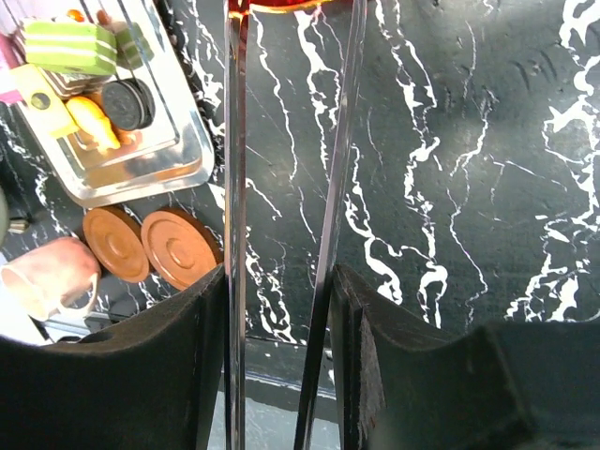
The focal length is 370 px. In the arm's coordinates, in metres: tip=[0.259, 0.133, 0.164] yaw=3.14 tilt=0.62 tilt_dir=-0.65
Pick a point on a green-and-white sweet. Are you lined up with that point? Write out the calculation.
Green-and-white sweet: pixel (63, 47)
Going straight down, the gripper lands at: (388, 160)
Error right in the picture ≈ -0.269 m
Error up in the picture ≈ 0.067 m
Picture right, in the arm's axes = (cos(yaw), sin(yaw)) = (cos(3.14), sin(3.14)) = (-1.000, 0.002)
Picture up, in the arm's axes = (-sin(yaw), cos(yaw)) = (-0.002, -1.000)
Move = error right × picture right + error up × picture up = -0.269 × (-1.000, 0.002) + 0.067 × (-0.002, -1.000) = (0.269, -0.068) m
Goal = tip + move = (0.259, 0.133) + (0.269, -0.068) = (0.528, 0.065) m
Length of the move = √(0.269² + (-0.068)²) = 0.277 m
Lined up (within 0.02 m)? 0.277 ≥ 0.02, so no
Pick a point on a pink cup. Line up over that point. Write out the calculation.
Pink cup: pixel (47, 278)
Going straight down, the gripper lands at: (388, 160)
Error right in the picture ≈ -0.390 m
Error up in the picture ≈ -0.201 m
Picture right, in the arm's axes = (cos(yaw), sin(yaw)) = (cos(3.14), sin(3.14)) = (-1.000, 0.002)
Picture up, in the arm's axes = (-sin(yaw), cos(yaw)) = (-0.002, -1.000)
Move = error right × picture right + error up × picture up = -0.390 × (-1.000, 0.002) + (-0.201) × (-0.002, -1.000) = (0.390, 0.200) m
Goal = tip + move = (0.259, 0.133) + (0.390, 0.200) = (0.649, 0.333) m
Length of the move = √(0.390² + 0.200²) = 0.438 m
Lined up before moving (within 0.02 m)? 0.438 ≥ 0.02, so no
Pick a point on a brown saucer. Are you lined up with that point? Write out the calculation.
Brown saucer: pixel (111, 232)
Going straight down, the gripper lands at: (388, 160)
Error right in the picture ≈ -0.329 m
Error up in the picture ≈ -0.147 m
Picture right, in the arm's axes = (cos(yaw), sin(yaw)) = (cos(3.14), sin(3.14)) = (-1.000, 0.002)
Picture up, in the arm's axes = (-sin(yaw), cos(yaw)) = (-0.002, -1.000)
Move = error right × picture right + error up × picture up = -0.329 × (-1.000, 0.002) + (-0.147) × (-0.002, -1.000) = (0.329, 0.146) m
Goal = tip + move = (0.259, 0.133) + (0.329, 0.146) = (0.588, 0.279) m
Length of the move = √(0.329² + 0.146²) = 0.360 m
Lined up (within 0.02 m)? 0.360 ≥ 0.02, so no
